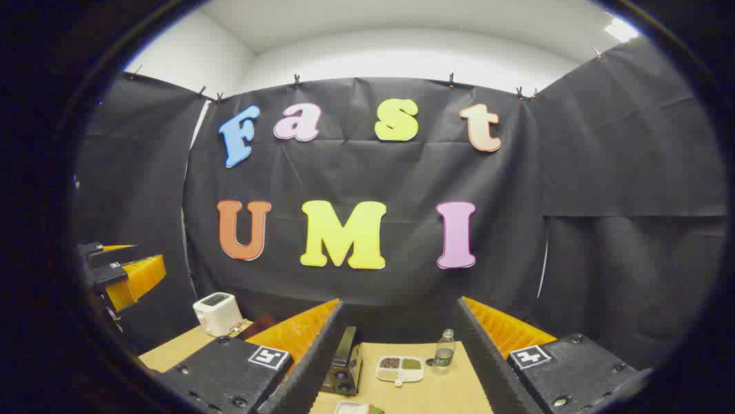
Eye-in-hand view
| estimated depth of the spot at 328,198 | 857 millimeters |
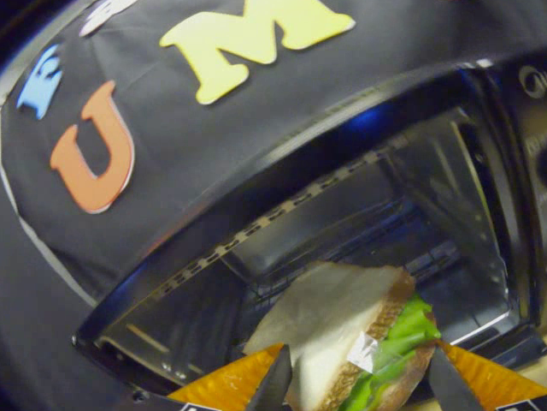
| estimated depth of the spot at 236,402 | 79 millimeters |
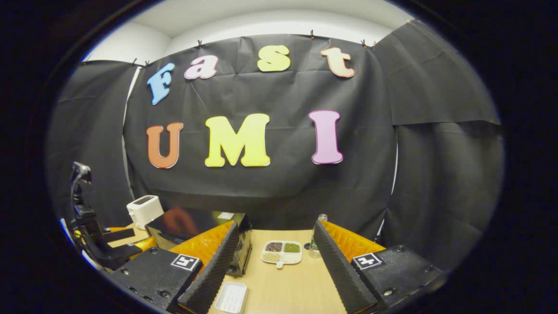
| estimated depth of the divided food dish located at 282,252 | 495 millimeters |
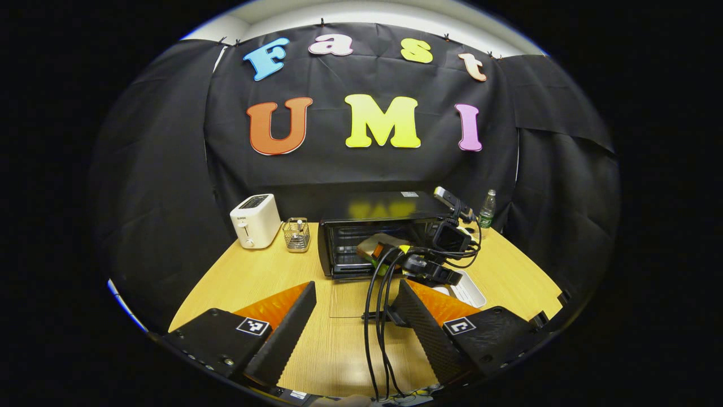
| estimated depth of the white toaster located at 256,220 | 492 millimeters |
